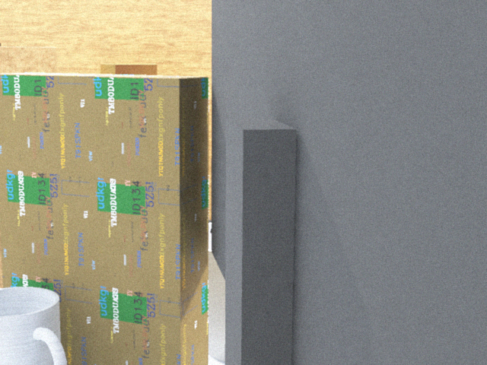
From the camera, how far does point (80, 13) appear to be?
14.347 feet

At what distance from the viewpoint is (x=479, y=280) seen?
0.576ft

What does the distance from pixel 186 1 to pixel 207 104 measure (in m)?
3.613

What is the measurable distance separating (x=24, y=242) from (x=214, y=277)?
0.190 meters

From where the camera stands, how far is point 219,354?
2.538 feet

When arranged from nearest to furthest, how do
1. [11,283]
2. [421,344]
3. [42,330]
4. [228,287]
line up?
[421,344] < [228,287] < [42,330] < [11,283]

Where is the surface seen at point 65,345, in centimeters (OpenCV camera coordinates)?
(-16.9, 15.5, 71.0)

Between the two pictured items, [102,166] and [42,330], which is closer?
[42,330]

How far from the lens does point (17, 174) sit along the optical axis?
700 mm

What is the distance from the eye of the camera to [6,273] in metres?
0.724

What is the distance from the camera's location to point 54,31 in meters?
4.447

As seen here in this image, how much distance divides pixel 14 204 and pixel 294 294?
421mm

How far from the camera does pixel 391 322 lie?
23.3 centimetres

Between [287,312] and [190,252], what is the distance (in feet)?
1.022

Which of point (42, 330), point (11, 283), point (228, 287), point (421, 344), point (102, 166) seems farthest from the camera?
point (11, 283)

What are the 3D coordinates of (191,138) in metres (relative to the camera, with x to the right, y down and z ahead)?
(-0.045, -0.039, 0.650)

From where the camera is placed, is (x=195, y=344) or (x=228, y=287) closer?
(x=228, y=287)

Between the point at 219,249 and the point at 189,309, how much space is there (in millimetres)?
73

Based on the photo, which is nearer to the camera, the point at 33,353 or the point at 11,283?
the point at 33,353

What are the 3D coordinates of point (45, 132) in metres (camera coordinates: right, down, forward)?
(-0.181, -0.045, 0.681)

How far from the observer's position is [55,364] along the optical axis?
608 millimetres

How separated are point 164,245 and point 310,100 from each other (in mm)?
350

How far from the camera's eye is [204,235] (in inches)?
27.14
